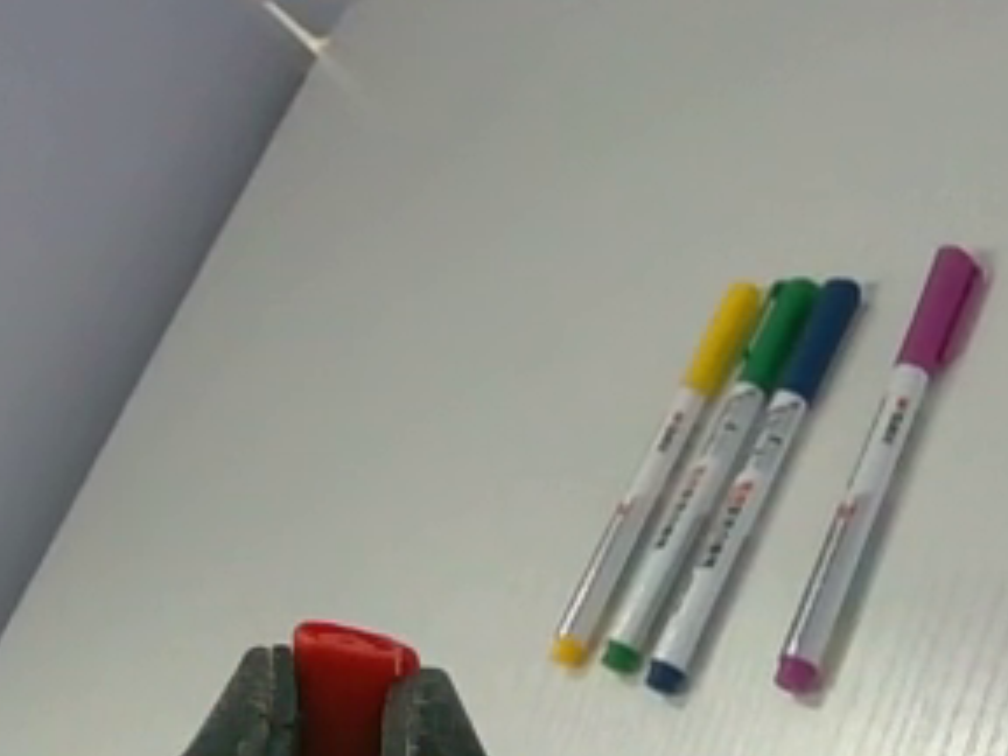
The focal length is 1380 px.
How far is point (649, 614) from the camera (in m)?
0.416
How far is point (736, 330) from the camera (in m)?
0.452
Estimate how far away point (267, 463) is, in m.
0.643
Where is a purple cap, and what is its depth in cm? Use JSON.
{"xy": [957, 274], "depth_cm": 39.5}
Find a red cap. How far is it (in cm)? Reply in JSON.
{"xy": [348, 666], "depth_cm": 14.4}
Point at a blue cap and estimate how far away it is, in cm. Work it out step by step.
Pixel: (838, 299)
Edge pixels: (794, 395), (847, 280)
Span in pixels = sqrt((847 - 794)**2 + (395 - 280)**2) = 127 px
True span ~ 4.1 cm
Distance from the camera = focal length * true span / span in pixels = 1380 * 4.1 / 127 = 44.6 cm
